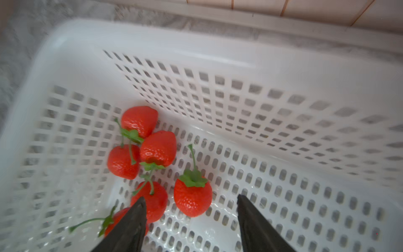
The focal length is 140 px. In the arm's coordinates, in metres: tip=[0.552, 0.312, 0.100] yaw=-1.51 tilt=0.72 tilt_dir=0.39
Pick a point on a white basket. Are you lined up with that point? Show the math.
White basket: at (196, 44)
Where the gripper would land, going straight down: (207, 189)
Offset right in the picture: about 0.009 m, ignoring height (the point only appears left of the landing spot because of the viewpoint)
Offset up in the picture: about 0.090 m
Picture right, in the arm's axes = (cos(yaw), sin(yaw)) = (cos(-1.51), sin(-1.51)) = (0.061, -0.998)
Picture up, in the arm's axes = (-sin(yaw), cos(yaw)) = (0.998, 0.061)
Move = offset right * picture right + offset up * picture up = 0.009 * (0.061, -0.998) + 0.090 * (0.998, 0.061) = (0.090, -0.003) m
Goal = tip + move = (0.552, 0.312) + (0.090, -0.003) = (0.642, 0.309) m
Distance to move = sqrt(0.090^2 + (-0.003)^2) = 0.090 m
Lined up (within 0.02 m)? 0.090 >= 0.02, so no
